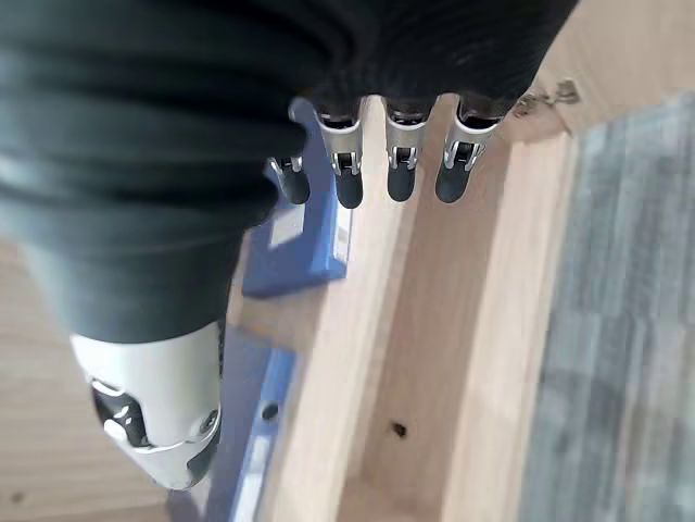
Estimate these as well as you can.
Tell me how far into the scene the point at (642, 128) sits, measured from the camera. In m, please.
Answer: 0.604 meters, roughly.
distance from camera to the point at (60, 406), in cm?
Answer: The camera is 47.3 centimeters from the point at (60, 406).
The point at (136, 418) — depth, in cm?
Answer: 6.7 centimeters, roughly.
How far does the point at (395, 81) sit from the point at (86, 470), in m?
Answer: Somewhere around 0.643 meters.
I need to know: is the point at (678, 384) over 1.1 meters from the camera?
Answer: no
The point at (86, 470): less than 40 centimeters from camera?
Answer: no
